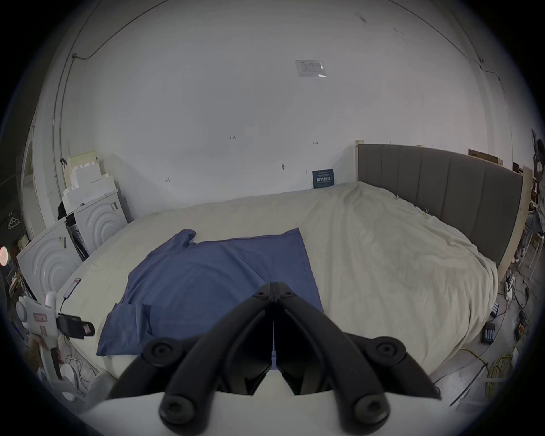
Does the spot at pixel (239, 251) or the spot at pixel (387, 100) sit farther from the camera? The spot at pixel (387, 100), I'd say.
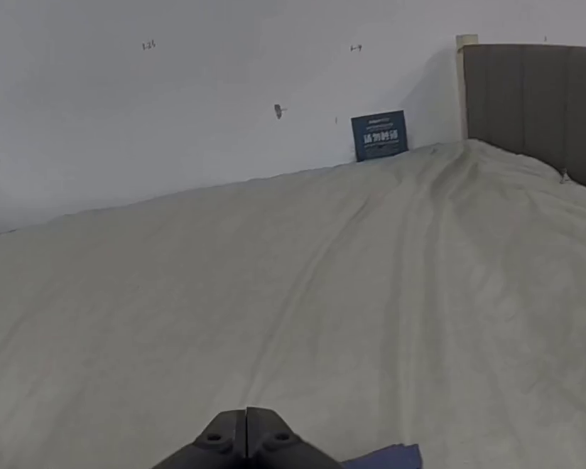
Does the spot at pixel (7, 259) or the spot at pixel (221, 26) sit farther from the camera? The spot at pixel (221, 26), I'd say.
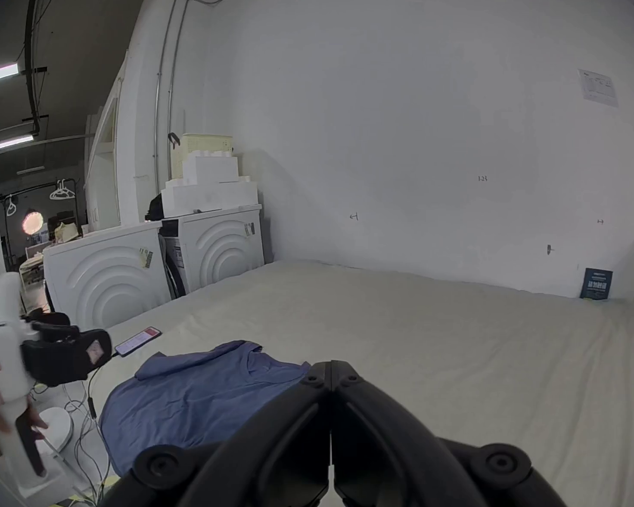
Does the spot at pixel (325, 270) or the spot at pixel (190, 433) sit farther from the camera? The spot at pixel (325, 270), I'd say.
